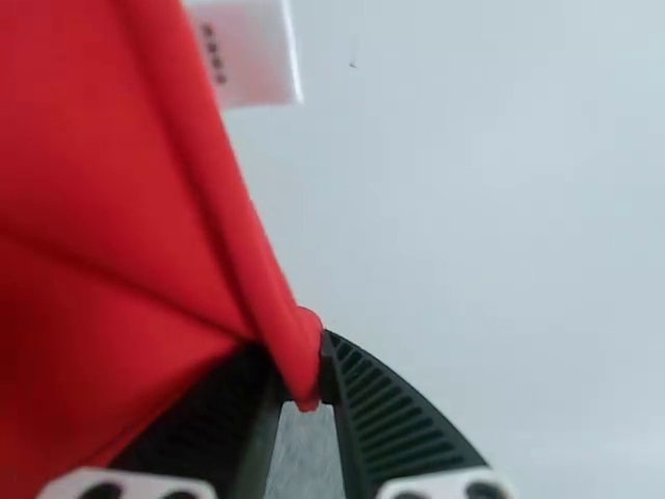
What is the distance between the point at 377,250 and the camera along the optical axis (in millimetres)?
373

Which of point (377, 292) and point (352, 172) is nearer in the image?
point (352, 172)

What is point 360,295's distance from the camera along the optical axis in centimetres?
39.9

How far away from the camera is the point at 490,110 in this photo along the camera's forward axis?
31.5 centimetres

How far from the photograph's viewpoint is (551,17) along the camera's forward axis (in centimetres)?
28.6

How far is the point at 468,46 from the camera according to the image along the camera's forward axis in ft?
0.97

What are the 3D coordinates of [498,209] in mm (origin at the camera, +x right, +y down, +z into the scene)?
(117, -30, 351)

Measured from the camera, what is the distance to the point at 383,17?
0.29 metres

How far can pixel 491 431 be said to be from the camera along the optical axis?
485 millimetres

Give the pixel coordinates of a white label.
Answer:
(244, 52)

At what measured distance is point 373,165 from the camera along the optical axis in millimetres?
337

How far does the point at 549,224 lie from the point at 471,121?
0.10 meters

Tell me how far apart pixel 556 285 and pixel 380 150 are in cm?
18.6

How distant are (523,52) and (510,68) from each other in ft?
0.04

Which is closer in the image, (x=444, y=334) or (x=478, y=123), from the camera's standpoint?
(x=478, y=123)

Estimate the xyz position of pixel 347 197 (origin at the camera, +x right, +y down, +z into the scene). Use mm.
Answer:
(4, -40, 350)

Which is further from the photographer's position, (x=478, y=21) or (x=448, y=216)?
(x=448, y=216)

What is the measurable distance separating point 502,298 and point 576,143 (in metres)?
0.14
